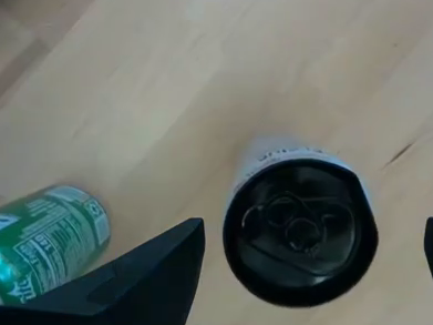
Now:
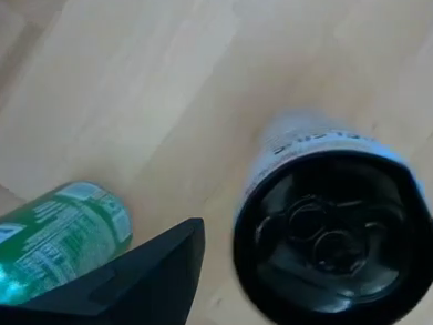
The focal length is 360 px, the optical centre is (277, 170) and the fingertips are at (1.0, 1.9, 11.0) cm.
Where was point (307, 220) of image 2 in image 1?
[282, 210]
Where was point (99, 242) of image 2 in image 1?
[82, 239]
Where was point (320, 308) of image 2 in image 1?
[288, 282]
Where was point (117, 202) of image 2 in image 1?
[99, 206]
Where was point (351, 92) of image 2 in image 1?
[318, 122]
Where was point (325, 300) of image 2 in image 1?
[292, 274]
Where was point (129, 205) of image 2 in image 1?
[109, 210]
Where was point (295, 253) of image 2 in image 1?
[270, 235]
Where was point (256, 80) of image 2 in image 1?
[235, 105]
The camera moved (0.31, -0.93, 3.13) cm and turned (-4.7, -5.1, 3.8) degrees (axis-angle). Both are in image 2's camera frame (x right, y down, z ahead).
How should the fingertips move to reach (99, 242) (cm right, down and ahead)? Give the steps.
Match in image 1: (82, 239)
Lens distortion: small
With the camera's turn undone = (82, 239) rotated by (4.7, 5.1, -3.8) degrees = (128, 218)
Disparity in x = 128 - 99 = 29 px
Pixels from centre = 128 - 277 = -149 px
Depth = (focal length * move right - pixels from centre * move ahead) / disparity = (360 * 0.31 - (-149) * 3.13) / 29 = (111.6 - (-466.37)) / 29 = 577.97 / 29 = 19.9 cm
Right of the camera ~ -10.0 cm
Down from the camera ~ 4.0 cm
From the fingertips = (right, down, depth) - fingertips = (-10.0, 4.0, 19.9) - (1.0, 1.9, 11.0) = (-11.0, 2.1, 8.9) cm
Would closing now pinch that exact spot? no
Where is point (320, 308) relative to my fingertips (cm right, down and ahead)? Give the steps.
Match in image 1: (288, 282)
Lens distortion: small
With the camera's turn undone = (288, 282) rotated by (4.7, 5.1, -3.8) degrees = (326, 249)
Disparity in y = 249 - 308 = -59 px
Pixels from centre = 249 - 170 = 79 px
Depth = (focal length * move down - pixels from centre * move ahead) / disparity = (360 * (-0.93) - 79 * 3.13) / (-59) = (-334.8 - 247.27) / (-59) = -582.07 / (-59) = 9.9 cm
Right of the camera = (x - centre x) * depth / focal length = (320 - 277) * 9.9 / 360 = 1.2 cm
Down from the camera = (y - centre y) * depth / focal length = (308 - 170) * 9.9 / 360 = 3.8 cm
From the fingertips = (right, down, depth) - fingertips = (1.2, 3.8, 9.9) - (1.0, 1.9, 11.0) = (0.2, 1.9, -1.1) cm
Would closing now pinch that exact spot? maybe
